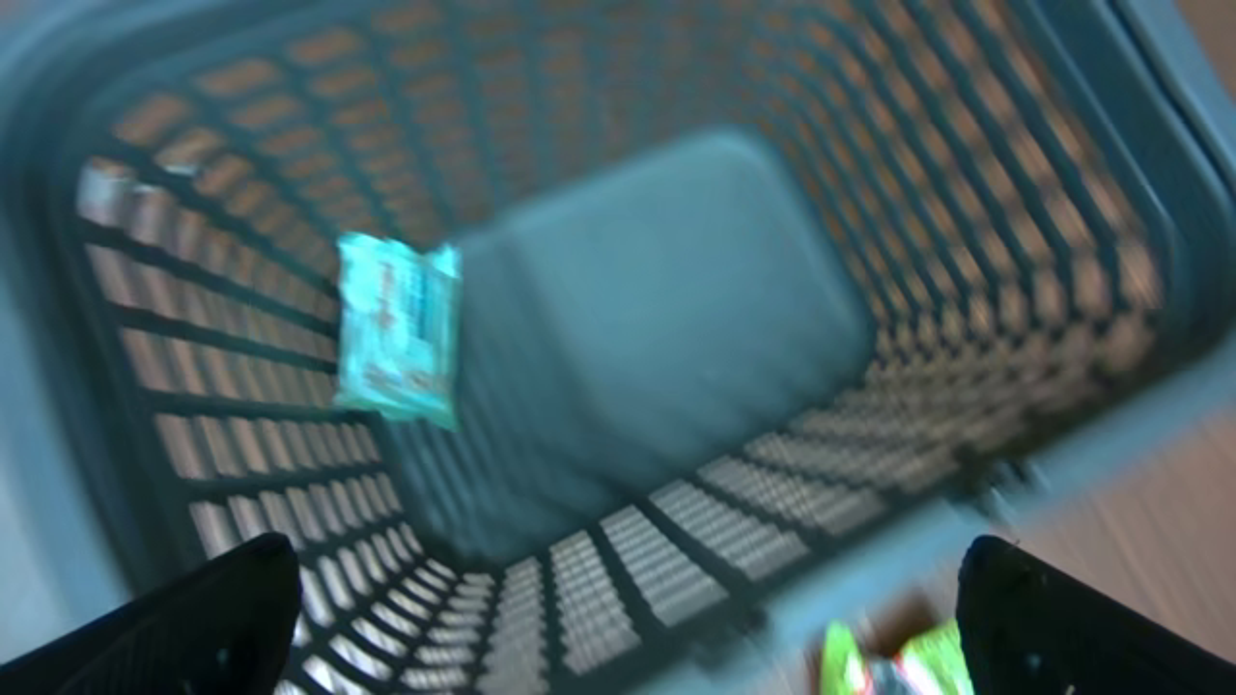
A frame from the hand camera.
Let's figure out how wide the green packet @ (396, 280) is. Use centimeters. 7.2 centimeters.
